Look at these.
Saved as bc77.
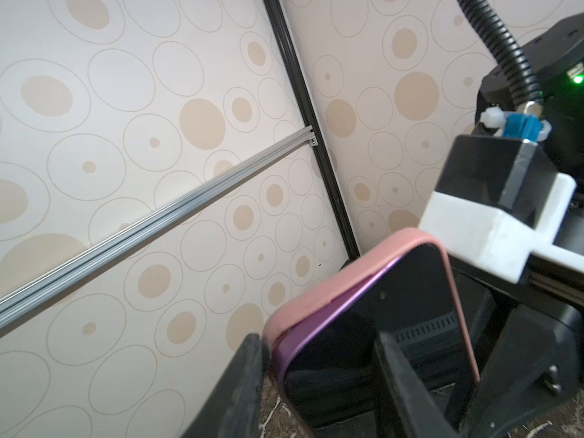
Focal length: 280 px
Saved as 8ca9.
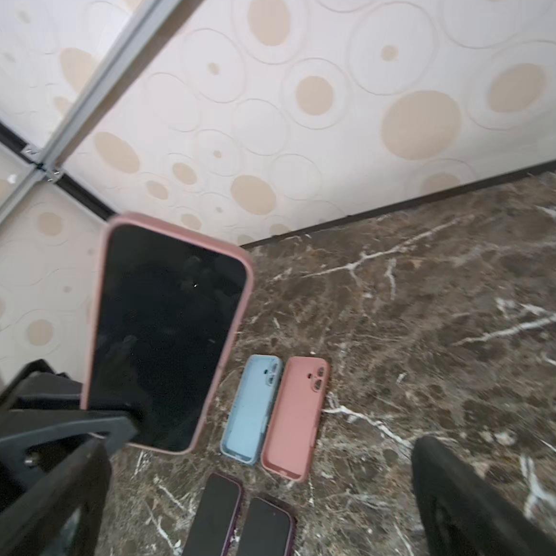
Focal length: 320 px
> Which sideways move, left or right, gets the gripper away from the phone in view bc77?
Left.
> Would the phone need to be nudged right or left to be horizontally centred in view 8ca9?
Right.
